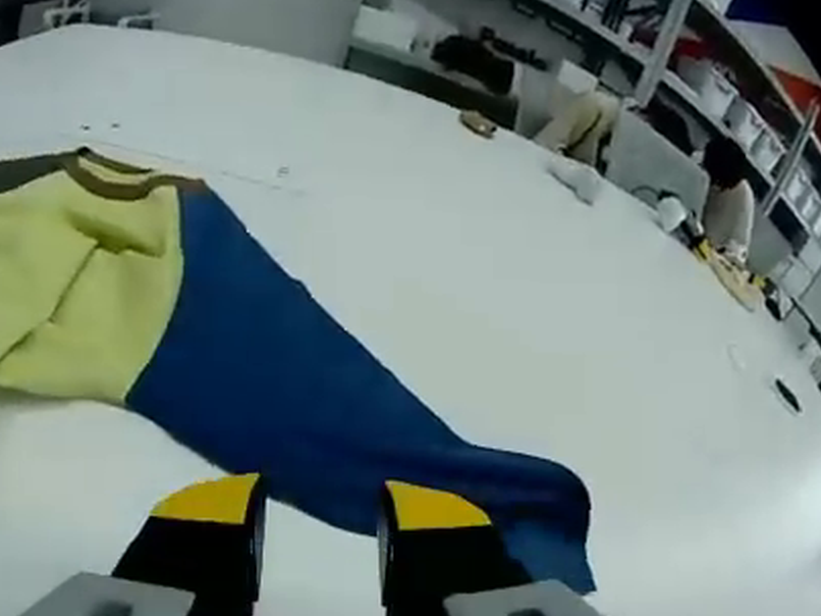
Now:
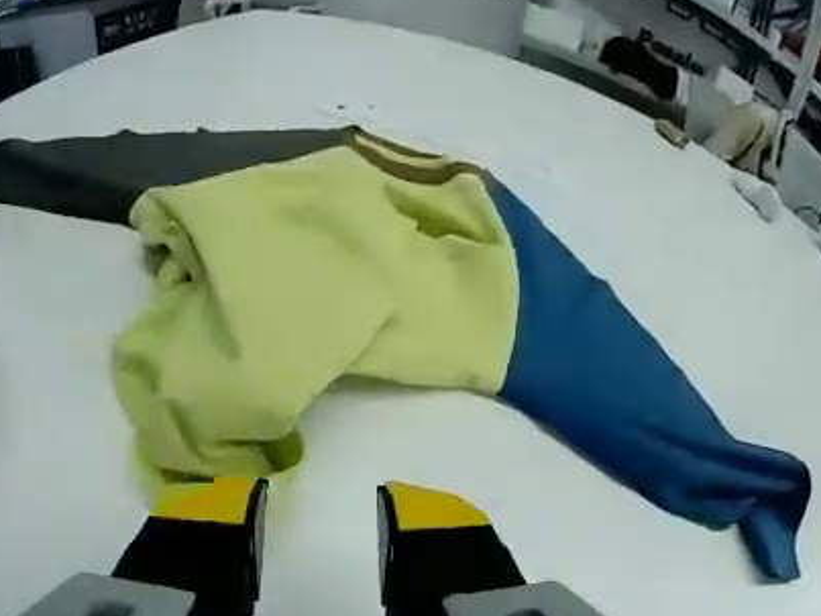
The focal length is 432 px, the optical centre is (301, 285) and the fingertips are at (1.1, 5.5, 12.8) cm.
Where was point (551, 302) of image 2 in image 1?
[220, 311]
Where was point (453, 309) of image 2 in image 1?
[104, 322]
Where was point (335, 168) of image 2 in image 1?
[37, 194]
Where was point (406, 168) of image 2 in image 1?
[112, 187]
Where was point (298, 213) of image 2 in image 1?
out of view
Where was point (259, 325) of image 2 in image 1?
out of view
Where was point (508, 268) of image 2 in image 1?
[171, 279]
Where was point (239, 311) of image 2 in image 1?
out of view
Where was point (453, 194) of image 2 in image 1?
[145, 209]
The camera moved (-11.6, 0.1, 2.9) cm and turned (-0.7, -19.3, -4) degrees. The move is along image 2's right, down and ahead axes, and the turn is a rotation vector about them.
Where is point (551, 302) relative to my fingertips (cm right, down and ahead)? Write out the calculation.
Same point in image 1: (220, 311)
Lens distortion: too large to triangulate
Depth ~ 23.4 cm
Right of the camera ~ 15.4 cm
Down from the camera ~ 1.0 cm
From the fingertips = (right, down, depth) - fingertips = (15.4, 1.0, 23.4) - (1.1, 5.5, 12.8) = (14.3, -4.5, 10.6) cm
If I closed now, would that point be between the fingertips? no
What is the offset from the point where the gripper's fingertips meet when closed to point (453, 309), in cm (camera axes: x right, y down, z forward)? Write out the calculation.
Same point in image 1: (104, 322)
Lens distortion: too large to triangulate
Depth ~ 22.2 cm
Right of the camera ~ 8.2 cm
Down from the camera ~ 1.2 cm
From the fingertips = (right, down, depth) - fingertips = (8.2, 1.2, 22.2) - (1.1, 5.5, 12.8) = (7.1, -4.3, 9.4) cm
If I closed now, would that point be between the fingertips? no
